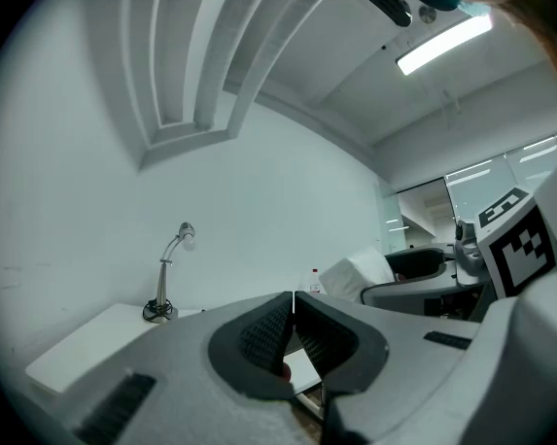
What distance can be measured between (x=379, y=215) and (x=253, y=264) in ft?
5.975

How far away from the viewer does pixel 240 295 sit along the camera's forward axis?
785mm

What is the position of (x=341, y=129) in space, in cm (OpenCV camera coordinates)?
(100.5, -152.2, 201.7)

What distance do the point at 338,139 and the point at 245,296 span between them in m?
2.301

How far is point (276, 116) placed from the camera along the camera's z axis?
122.8 cm

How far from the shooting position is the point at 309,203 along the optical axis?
3.817 feet

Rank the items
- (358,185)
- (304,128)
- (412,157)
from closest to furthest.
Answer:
(304,128)
(358,185)
(412,157)

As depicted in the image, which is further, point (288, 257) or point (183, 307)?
point (288, 257)

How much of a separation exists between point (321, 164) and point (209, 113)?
1049 millimetres

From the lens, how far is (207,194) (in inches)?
32.38

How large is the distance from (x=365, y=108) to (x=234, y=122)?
239.7 centimetres

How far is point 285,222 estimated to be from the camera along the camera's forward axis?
1022 mm

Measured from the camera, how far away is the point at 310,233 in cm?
110.3

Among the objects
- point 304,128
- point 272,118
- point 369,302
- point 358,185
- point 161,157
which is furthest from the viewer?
point 358,185

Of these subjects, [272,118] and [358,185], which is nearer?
[272,118]

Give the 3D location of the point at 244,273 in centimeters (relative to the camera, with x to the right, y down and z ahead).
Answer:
(-20.0, 29.6, 82.4)

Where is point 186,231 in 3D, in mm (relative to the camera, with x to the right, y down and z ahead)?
(-331, 33, 487)

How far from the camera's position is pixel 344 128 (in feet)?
6.821

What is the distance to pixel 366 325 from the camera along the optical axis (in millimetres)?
55

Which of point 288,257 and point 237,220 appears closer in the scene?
point 237,220

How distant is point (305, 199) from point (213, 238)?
735 millimetres

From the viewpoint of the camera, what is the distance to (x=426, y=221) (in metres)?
3.805

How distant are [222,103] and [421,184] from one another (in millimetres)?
3051
